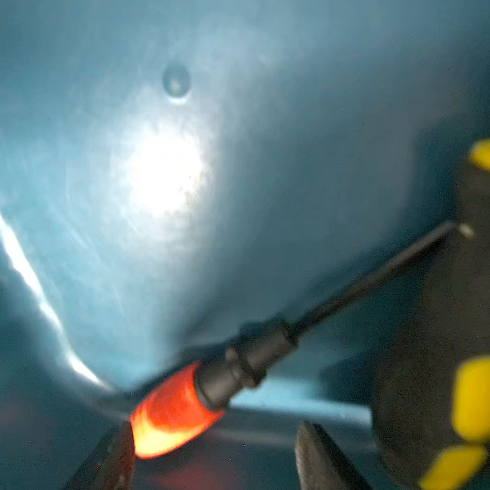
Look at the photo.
> gripper to the screwdriver @ 157,416: go left or go right?
left
> What's the approach-axis offset to the screwdriver @ 157,416 from the fingertips in centimetres?
1.5 cm
